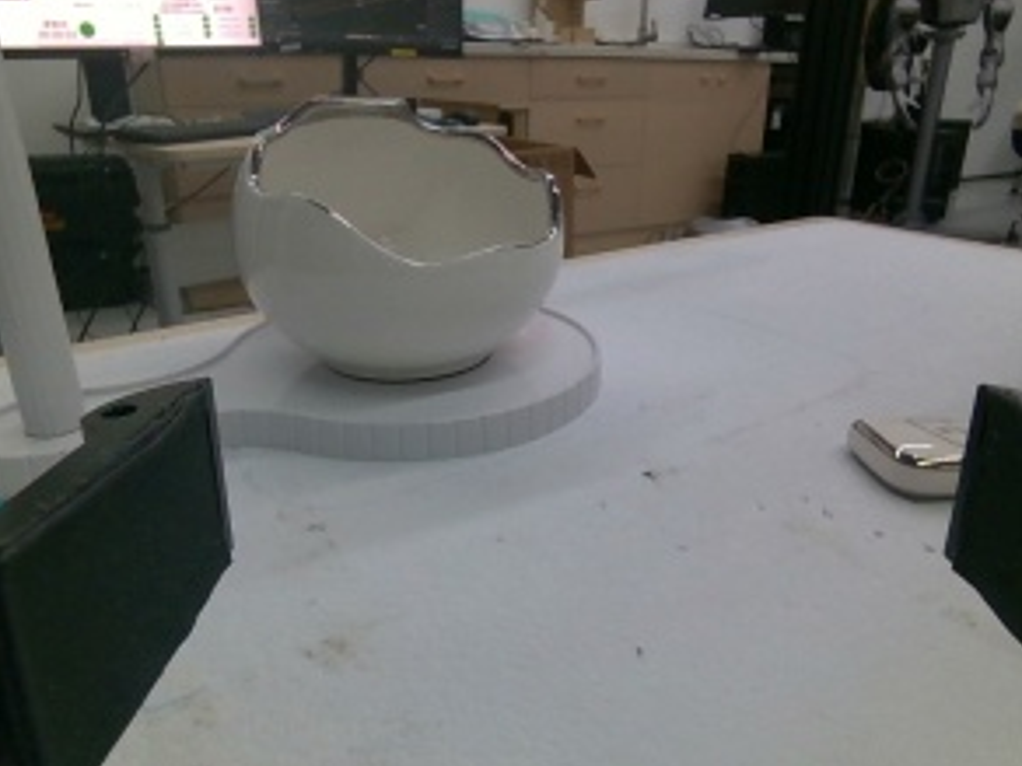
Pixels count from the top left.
(1) Check whether the width of the white bowl is under 0.2 metres.
A) Yes
B) No
Solution: A
